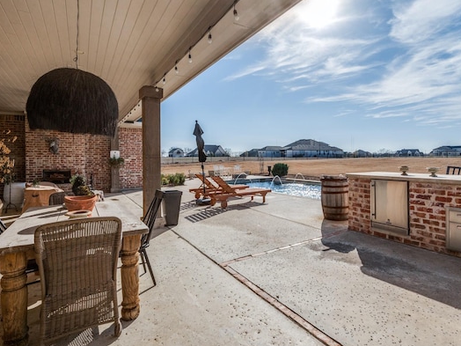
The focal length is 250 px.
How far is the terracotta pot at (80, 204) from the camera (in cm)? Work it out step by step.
Endpoints: (64, 203), (95, 202)
Real size ≈ 34.1 cm
Apparent size = √((95 - 64)² + (203 - 202)²) = 31 px
Depth = focal length × real size / apparent size = 250 × 34.1 / 31 = 275.0 cm
